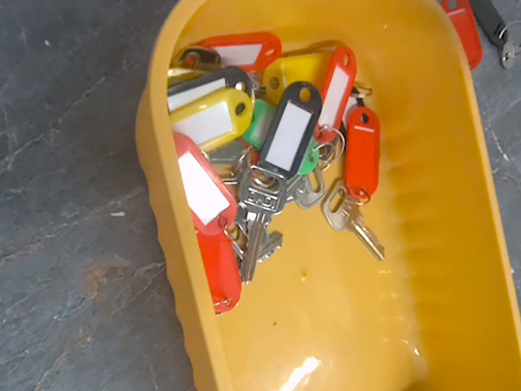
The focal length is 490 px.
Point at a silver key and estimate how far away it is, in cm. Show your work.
Position in the image: (340, 205)
Edges: (327, 193), (384, 256)
Span in pixels = √((384 − 327)² + (256 − 193)²) = 85 px
True span ≈ 5.0 cm
Depth = focal length × true span ÷ span in pixels = 490 × 5.0 ÷ 85 = 28.8 cm
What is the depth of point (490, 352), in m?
0.261
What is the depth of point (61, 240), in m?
0.202
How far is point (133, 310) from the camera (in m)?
0.215
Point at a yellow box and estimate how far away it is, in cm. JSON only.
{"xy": [359, 373], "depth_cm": 27.4}
